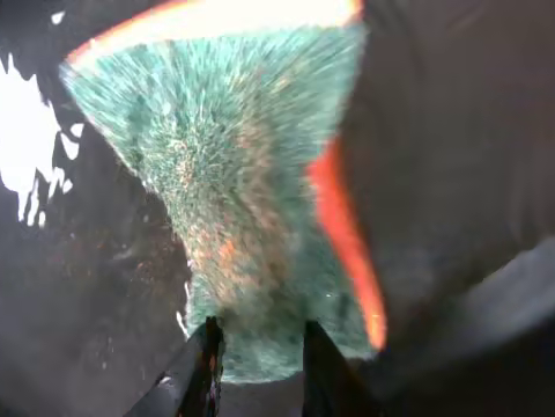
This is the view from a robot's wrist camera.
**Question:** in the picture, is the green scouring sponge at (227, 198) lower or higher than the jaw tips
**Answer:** In the picture, the green scouring sponge at (227, 198) appears higher than the jaw tips.

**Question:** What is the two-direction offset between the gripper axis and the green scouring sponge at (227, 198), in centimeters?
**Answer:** To center the green scouring sponge at (227, 198) on the tool axis, the gripper moves 0.8 cm to the left and 3.1 cm up.

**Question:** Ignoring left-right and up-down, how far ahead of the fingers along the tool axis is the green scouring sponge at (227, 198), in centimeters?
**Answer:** The forward offset of the green scouring sponge at (227, 198) from the gripper's fingertips along the gripper's axis is 2.0 cm.

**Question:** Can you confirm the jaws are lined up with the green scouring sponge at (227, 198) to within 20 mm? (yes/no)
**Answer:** No

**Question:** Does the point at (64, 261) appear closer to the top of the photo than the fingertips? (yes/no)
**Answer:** Yes.

